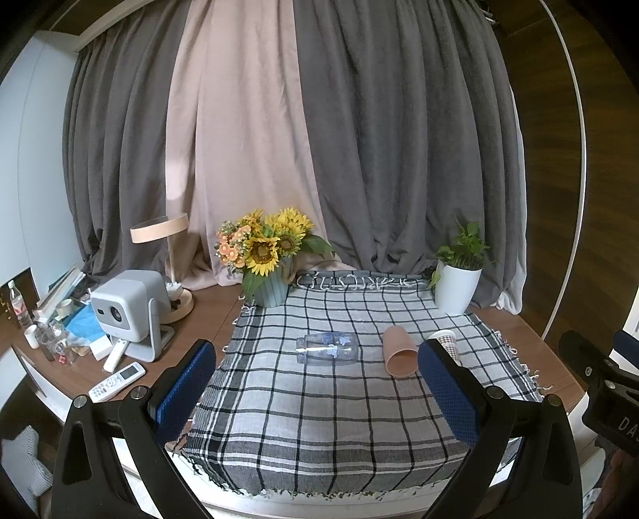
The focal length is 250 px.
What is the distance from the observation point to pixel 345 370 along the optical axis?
48.4 cm

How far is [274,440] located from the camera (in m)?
0.33

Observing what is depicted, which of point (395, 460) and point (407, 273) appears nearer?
point (395, 460)

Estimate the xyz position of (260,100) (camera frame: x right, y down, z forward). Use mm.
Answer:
(-166, -508, 589)

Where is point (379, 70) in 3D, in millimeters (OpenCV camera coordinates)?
(185, -592, 526)

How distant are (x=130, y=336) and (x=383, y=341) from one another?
569 millimetres

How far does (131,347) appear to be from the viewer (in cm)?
47.5

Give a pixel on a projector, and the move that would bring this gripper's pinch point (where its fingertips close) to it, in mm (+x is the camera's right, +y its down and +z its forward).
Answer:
(128,308), offset (-385, 41, 261)

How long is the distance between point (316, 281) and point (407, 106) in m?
0.64

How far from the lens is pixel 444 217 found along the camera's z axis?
0.71 metres

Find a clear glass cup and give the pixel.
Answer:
(328, 348)

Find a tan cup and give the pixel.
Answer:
[399,351]

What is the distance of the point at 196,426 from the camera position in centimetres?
32.9

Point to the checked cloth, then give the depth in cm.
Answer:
[320, 419], 37.0 cm

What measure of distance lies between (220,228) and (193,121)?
0.40 meters

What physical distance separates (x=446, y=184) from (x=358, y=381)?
625mm

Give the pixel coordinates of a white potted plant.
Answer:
(459, 280)

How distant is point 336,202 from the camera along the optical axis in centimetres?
74.6

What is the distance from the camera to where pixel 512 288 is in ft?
2.12

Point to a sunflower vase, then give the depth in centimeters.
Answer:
(268, 260), 57.3 centimeters

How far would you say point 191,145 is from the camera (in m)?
0.64

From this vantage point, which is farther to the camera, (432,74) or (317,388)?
(432,74)
